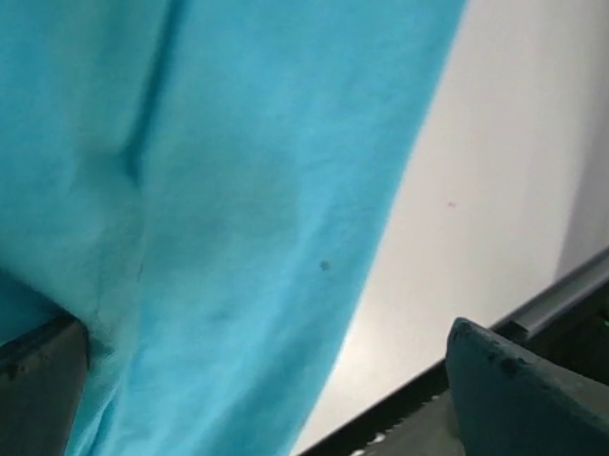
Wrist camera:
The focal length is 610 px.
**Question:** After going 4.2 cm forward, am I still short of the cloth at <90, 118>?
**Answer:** No.

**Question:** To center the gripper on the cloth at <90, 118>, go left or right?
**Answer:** Left.

